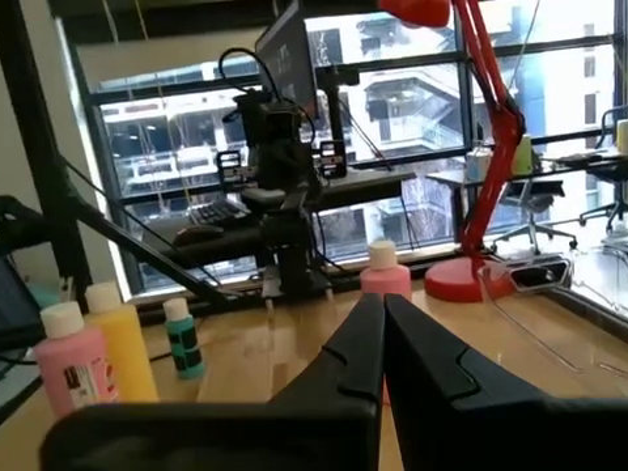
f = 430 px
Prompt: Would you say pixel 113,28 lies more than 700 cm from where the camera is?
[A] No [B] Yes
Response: [A] No

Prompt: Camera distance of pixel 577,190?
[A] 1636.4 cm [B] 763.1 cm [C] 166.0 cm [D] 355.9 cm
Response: [D] 355.9 cm

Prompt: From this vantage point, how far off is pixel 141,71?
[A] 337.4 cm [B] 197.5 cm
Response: [A] 337.4 cm

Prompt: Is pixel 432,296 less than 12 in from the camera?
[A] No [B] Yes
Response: [A] No

